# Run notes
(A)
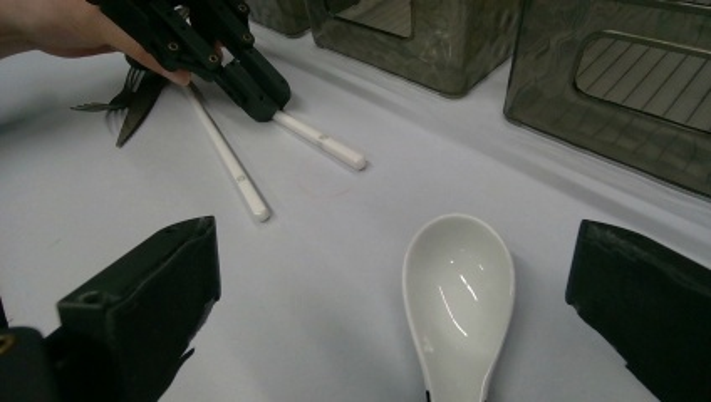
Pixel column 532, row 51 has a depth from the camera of 17.8cm.
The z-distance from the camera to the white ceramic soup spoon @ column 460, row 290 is 14.8cm.
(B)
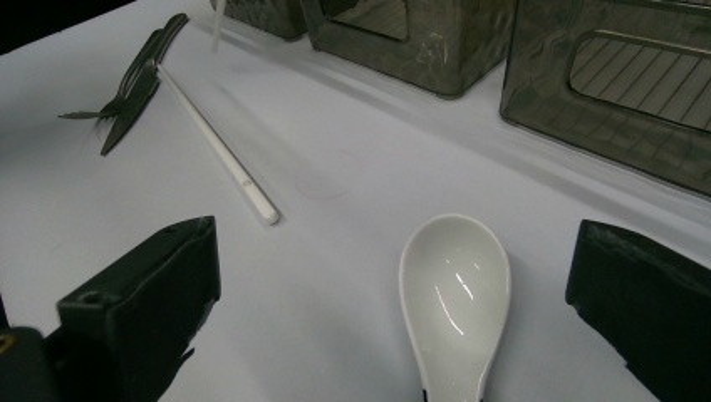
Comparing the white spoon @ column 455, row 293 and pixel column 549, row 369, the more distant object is the white spoon @ column 455, row 293.
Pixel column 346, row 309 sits 15.7cm from the camera.
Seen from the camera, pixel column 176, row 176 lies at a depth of 23.5cm.
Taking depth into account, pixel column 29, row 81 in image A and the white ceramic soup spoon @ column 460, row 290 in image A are 45.0cm apart.
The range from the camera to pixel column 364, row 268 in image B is 16.8cm.
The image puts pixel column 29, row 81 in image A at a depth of 35.9cm.
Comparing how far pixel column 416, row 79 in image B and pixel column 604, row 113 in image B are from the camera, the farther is pixel column 416, row 79 in image B.
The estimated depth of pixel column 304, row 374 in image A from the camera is 14.2cm.
